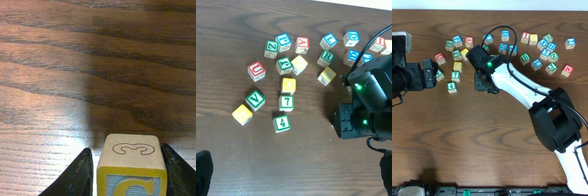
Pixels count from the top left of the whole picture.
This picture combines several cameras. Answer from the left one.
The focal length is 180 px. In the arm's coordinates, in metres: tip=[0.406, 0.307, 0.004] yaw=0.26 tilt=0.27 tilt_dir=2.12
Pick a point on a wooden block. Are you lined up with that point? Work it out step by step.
Wooden block: at (132, 159)
Where the gripper would land: (121, 161)
Offset right in the image: about 0.006 m
Offset up in the image: about 0.010 m
Image right, in the arm's axes = (cos(yaw), sin(yaw)) = (cos(0.26), sin(0.26)) = (0.966, 0.257)
Image up, in the arm's axes = (-sin(yaw), cos(yaw)) = (-0.257, 0.966)
Move = offset right * image right + offset up * image up = 0.006 * (0.966, 0.257) + 0.010 * (-0.257, 0.966) = (0.003, 0.011) m
Target = tip + move = (0.406, 0.307) + (0.003, 0.011) = (0.409, 0.318) m
Distance to move = sqrt(0.003^2 + 0.011^2) = 0.011 m
Lined up (within 0.02 m)? 0.011 < 0.02, so yes
